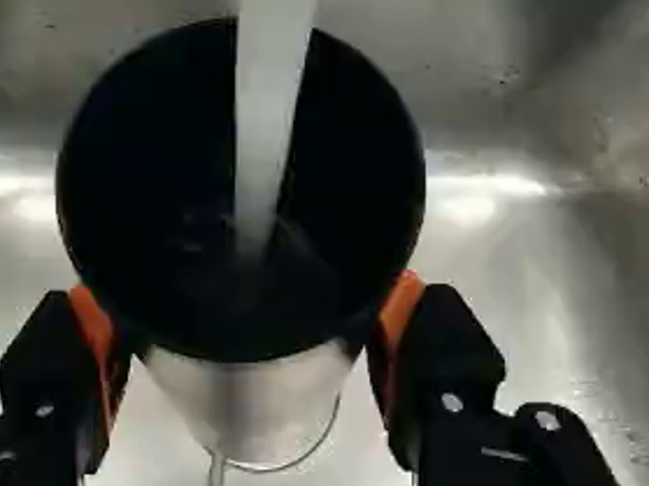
How far away does the spot at (603,426) sit from the point where this was shot?
[1] 423 millimetres
[2] 722 millimetres
Answer:
[1] 423 millimetres
Please report the distance between the lens and the spot at (340,26).
[1] 166 millimetres
[2] 1186 millimetres
[3] 616 millimetres
[4] 320 millimetres
Answer:
[4] 320 millimetres
If you stretched a string from the spot at (26,377) straight to the spot at (340,26), how long would it be?
[1] 136 millimetres
[2] 267 millimetres
[3] 524 millimetres
[4] 1031 millimetres
Answer:
[2] 267 millimetres
How far does the camera sit from the spot at (573,461)?
[1] 125 millimetres
[2] 52 millimetres
[3] 81 millimetres
[4] 34 millimetres
Answer:
[1] 125 millimetres
What's the 3D distance the spot at (619,417) to the spot at (573,461)?
[1] 513 millimetres
[2] 221 millimetres
[3] 145 millimetres
[4] 336 millimetres
Answer:
[4] 336 millimetres
What's the distance to the spot at (619,417) from the camera position?
[1] 421 millimetres
[2] 614 millimetres
Answer:
[1] 421 millimetres
